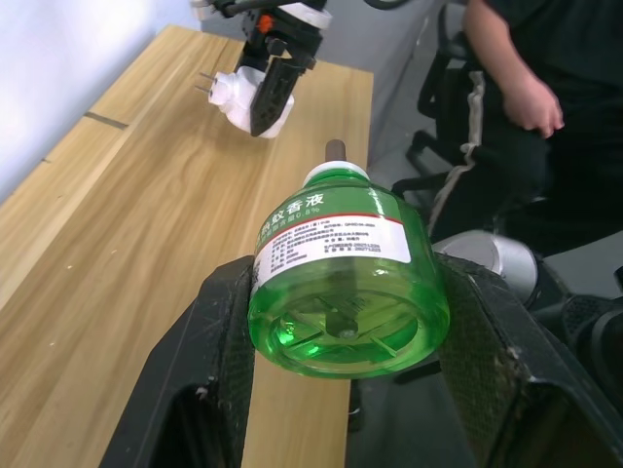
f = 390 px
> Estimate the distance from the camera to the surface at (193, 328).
66 millimeters
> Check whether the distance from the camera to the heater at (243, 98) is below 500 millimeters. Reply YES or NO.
YES
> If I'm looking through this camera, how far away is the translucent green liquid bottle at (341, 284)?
70 millimeters
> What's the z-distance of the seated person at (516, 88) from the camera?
828 millimeters
